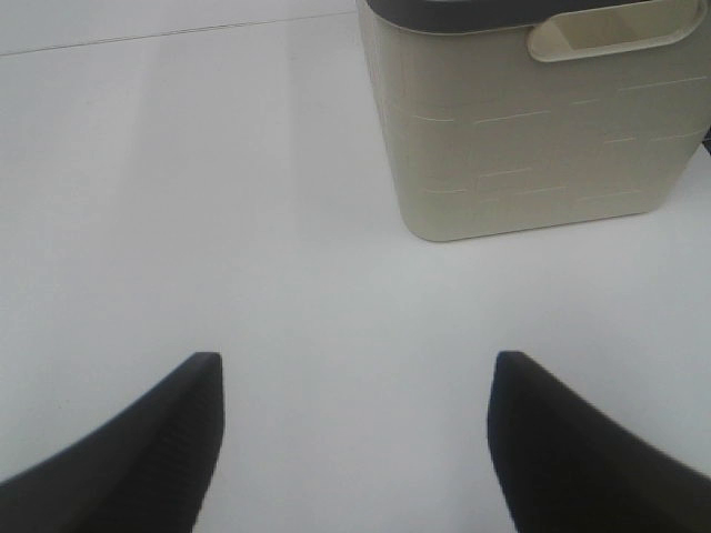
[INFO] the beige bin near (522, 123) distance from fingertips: 10.4 in
